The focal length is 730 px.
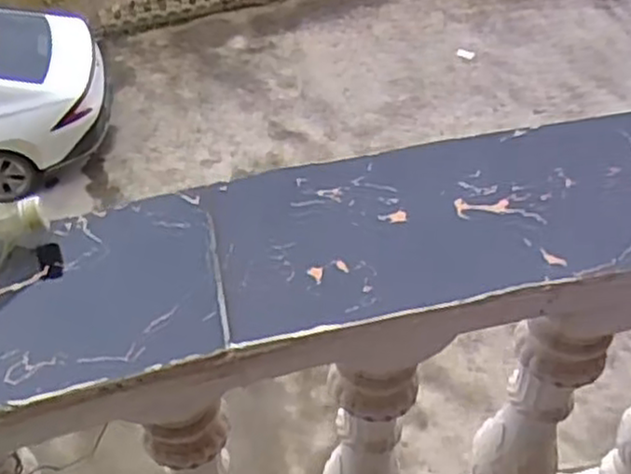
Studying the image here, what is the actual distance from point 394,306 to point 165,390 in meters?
0.188

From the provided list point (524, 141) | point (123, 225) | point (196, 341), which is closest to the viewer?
point (196, 341)

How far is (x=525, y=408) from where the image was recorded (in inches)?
35.24

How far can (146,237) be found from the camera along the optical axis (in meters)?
0.633

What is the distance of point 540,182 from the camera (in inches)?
26.27

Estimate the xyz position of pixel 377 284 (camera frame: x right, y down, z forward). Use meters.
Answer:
(0.047, 0.036, 0.589)

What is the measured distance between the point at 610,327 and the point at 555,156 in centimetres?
16.3

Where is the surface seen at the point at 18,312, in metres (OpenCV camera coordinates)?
(-0.265, 0.067, 0.639)

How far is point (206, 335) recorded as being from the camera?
562 mm

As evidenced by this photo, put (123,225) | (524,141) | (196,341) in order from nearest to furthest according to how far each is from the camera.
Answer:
(196,341)
(123,225)
(524,141)

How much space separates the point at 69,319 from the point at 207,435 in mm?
189

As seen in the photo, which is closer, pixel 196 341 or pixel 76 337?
pixel 196 341

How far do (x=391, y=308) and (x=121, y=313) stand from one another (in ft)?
0.810

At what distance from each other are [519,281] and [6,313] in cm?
43.7

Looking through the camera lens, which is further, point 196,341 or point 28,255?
point 28,255

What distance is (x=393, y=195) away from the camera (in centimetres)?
65.8

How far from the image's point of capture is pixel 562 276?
0.598m

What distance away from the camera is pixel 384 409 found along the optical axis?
77.6 centimetres

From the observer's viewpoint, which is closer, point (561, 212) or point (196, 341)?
point (196, 341)

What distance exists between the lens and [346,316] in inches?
22.48

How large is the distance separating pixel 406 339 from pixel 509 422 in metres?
0.374

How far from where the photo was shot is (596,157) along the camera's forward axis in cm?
68.4

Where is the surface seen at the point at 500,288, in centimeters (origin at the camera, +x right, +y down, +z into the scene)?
(14.1, 3.9, 58.8)
